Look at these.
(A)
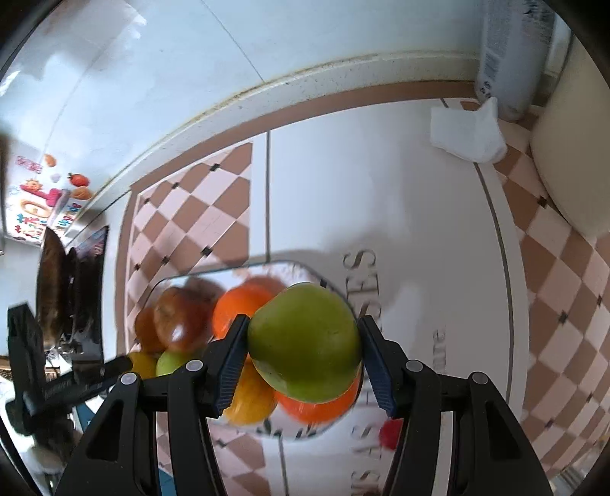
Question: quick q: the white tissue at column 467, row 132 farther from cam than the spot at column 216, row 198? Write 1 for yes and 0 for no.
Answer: 0

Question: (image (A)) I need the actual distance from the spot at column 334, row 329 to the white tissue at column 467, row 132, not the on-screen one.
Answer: 23.6 centimeters

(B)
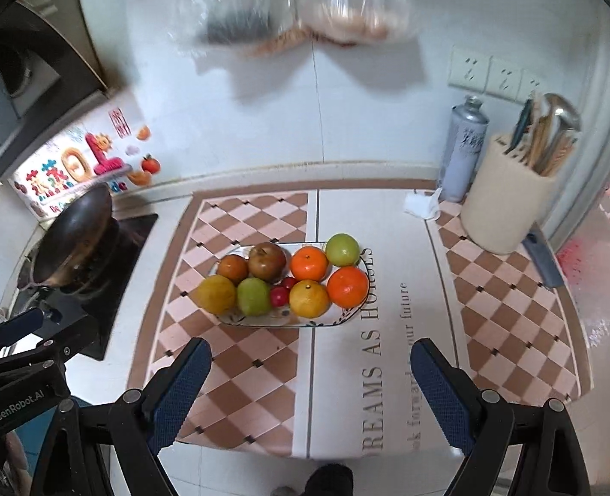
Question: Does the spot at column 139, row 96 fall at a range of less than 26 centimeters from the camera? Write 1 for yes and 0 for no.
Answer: 0

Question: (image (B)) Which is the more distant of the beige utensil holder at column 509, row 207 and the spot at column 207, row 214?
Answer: the spot at column 207, row 214

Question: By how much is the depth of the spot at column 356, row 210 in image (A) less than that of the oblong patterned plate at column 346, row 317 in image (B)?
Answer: 16.6 centimeters

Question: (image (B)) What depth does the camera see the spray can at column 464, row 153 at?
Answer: 44.2 centimeters

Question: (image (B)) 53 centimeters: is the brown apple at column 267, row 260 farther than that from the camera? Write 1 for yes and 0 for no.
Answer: 0

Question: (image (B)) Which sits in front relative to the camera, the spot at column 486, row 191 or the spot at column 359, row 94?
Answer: the spot at column 486, row 191

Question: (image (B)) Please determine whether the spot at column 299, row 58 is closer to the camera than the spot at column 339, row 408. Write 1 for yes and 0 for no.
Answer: 0

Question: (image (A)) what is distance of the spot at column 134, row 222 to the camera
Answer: 34.7 centimeters

